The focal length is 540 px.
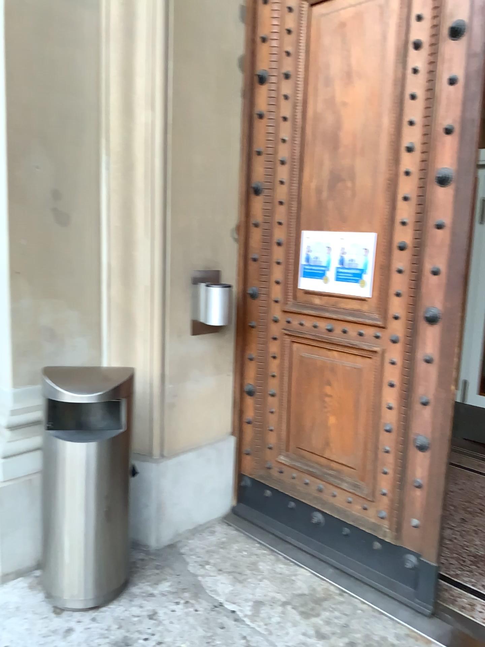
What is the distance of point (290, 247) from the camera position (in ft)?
9.27

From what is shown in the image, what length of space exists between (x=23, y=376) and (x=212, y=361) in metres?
0.98

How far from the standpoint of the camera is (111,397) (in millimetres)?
2400

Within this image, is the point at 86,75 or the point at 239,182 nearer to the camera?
the point at 86,75

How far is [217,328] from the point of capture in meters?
2.92

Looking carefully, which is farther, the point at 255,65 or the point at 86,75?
the point at 255,65

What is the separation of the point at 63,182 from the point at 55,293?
0.55m

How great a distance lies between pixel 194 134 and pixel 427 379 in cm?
164

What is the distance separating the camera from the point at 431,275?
2295 millimetres

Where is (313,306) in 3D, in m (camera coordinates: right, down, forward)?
(0.37, -0.05, 2.77)

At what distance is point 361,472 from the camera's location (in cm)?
261

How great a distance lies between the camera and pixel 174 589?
2533mm

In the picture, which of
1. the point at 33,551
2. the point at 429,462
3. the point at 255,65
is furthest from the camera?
the point at 255,65

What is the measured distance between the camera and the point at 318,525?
2832 mm

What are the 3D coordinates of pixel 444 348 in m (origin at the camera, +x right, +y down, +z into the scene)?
(0.84, 0.13, 2.24)

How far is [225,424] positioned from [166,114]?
1.72 m

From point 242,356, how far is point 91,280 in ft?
3.02

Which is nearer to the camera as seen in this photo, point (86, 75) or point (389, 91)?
point (389, 91)

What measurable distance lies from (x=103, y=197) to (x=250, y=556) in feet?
6.50

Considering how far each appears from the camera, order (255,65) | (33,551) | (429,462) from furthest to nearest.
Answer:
(255,65) > (33,551) > (429,462)

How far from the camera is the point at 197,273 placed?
9.36ft

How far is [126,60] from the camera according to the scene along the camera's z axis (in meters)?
2.63

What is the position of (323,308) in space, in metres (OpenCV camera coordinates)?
(0.41, -0.04, 2.73)
